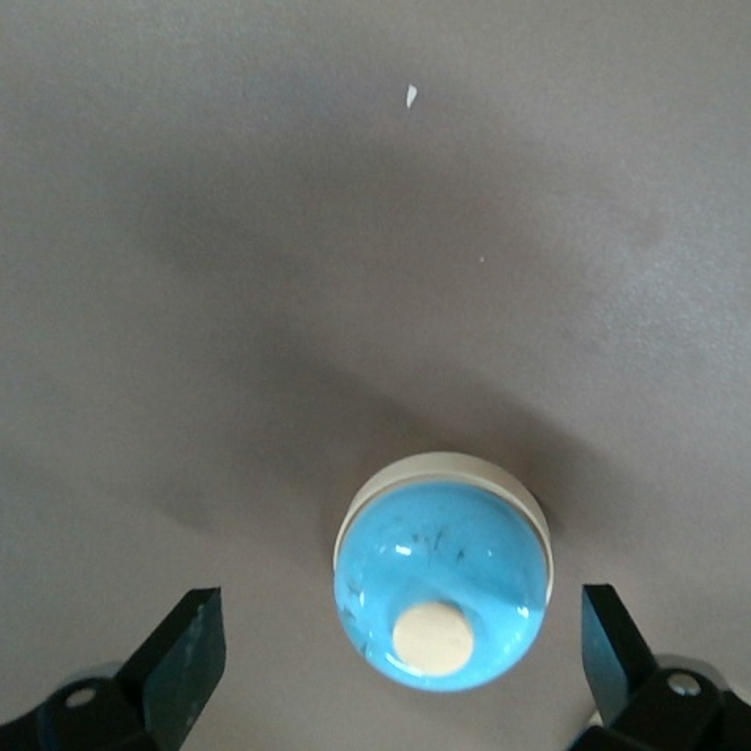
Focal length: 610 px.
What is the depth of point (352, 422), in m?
0.18
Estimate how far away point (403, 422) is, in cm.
17.9
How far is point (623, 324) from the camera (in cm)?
16.6
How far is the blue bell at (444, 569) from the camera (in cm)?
16.1
